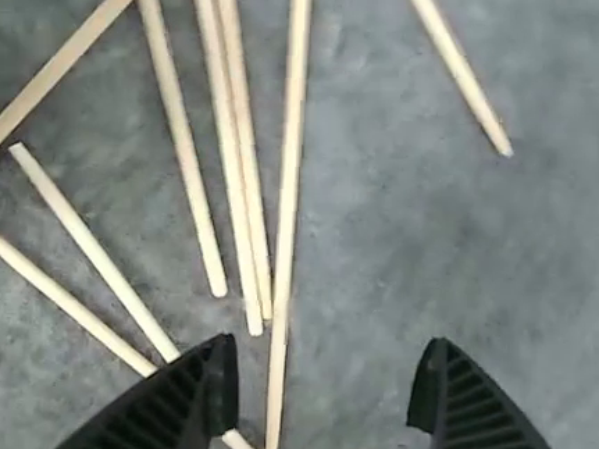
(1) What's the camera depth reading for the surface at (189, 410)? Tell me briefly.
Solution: I'd estimate 10.9 cm.
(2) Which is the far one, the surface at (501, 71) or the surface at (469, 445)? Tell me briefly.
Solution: The farther one is the surface at (501, 71).
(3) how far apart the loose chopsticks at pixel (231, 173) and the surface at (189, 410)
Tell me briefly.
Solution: They're about 13.8 cm apart.
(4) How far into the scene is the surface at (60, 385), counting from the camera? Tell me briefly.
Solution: 22.7 cm.
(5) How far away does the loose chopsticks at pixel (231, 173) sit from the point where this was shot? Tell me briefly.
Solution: 23.6 cm or so.
